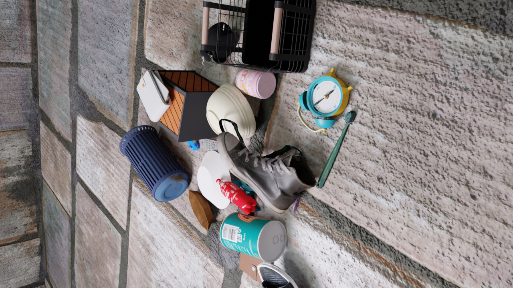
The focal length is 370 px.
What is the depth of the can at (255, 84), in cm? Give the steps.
Edges: (235, 83), (276, 83)
Real size across the view ≈ 9.7 cm
Size in pixels = 276 - 235 = 41 px
Distance from the camera = focal length * real size / size in pixels = 370 * 9.7 / 41 = 87.5 cm
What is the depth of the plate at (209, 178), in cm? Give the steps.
Edges: (215, 151), (215, 206)
Real size across the view ≈ 16.1 cm
Size in pixels = 206 - 151 = 55 px
Distance from the camera = focal length * real size / size in pixels = 370 * 16.1 / 55 = 108.3 cm
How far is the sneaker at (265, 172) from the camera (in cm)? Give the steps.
Edges: (221, 132), (294, 200)
Real size across the view ≈ 22.5 cm
Size in pixels = sqrt((294 - 221)^2 + (200 - 132)^2) = 100 px
Distance from the camera = focal length * real size / size in pixels = 370 * 22.5 / 100 = 83.2 cm
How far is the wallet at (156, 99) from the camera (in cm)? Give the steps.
Edges: (142, 72), (162, 115)
Real size across the view ≈ 12.5 cm
Size in pixels = sqrt((162 - 142)^2 + (115 - 72)^2) = 47 px
Distance from the camera = focal length * real size / size in pixels = 370 * 12.5 / 47 = 98.4 cm
